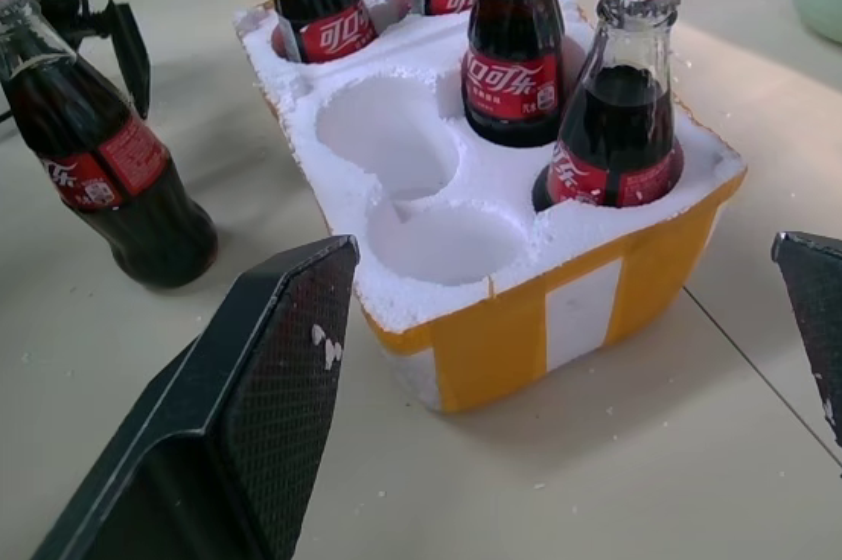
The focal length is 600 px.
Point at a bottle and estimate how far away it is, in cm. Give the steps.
Location: (110, 169)
Opposite edges: (45, 168), (125, 102)
Span in pixels = √((125 − 45)² + (168 − 102)²) = 104 px
Actual span ≈ 4.8 cm
Depth = focal length × actual span ÷ span in pixels = 600 × 4.8 ÷ 104 = 27.7 cm
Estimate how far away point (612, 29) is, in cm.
21.4
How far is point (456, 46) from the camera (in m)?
0.341
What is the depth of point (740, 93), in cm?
45.0
